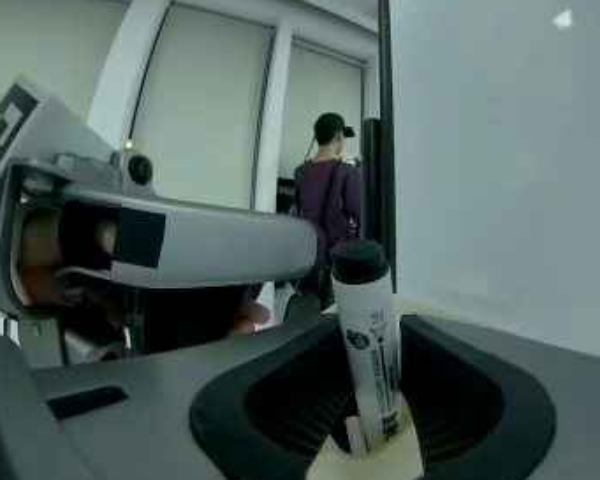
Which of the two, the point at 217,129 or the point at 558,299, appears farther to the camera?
the point at 217,129

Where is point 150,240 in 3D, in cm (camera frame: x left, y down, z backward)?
(5.1, 0.1, -9.2)

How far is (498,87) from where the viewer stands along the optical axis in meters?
0.108

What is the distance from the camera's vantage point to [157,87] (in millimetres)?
1472

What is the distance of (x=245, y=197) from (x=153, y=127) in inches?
27.72

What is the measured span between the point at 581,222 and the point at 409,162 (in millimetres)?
136

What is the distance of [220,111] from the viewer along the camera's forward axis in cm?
159.3

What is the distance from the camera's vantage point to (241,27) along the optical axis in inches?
61.00

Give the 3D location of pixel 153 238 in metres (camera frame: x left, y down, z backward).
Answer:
(0.050, 0.001, -0.092)

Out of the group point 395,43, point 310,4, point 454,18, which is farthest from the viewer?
point 310,4

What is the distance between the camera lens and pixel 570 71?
66 millimetres

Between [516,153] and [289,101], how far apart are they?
189.4cm

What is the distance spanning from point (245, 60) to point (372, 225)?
1861 mm

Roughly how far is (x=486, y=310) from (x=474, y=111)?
126 millimetres

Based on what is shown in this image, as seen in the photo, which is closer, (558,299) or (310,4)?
(558,299)

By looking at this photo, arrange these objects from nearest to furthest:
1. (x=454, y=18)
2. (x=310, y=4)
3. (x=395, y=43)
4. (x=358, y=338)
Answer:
(x=358, y=338)
(x=454, y=18)
(x=395, y=43)
(x=310, y=4)

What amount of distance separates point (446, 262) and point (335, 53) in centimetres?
218.8

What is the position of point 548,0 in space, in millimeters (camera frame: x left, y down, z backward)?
(-127, -125, -63)

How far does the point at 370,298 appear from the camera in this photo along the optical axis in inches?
3.35

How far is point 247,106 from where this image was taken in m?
1.629

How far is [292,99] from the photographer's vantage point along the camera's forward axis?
5.733 feet

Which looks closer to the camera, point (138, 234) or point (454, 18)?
point (138, 234)

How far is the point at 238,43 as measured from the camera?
155.9cm
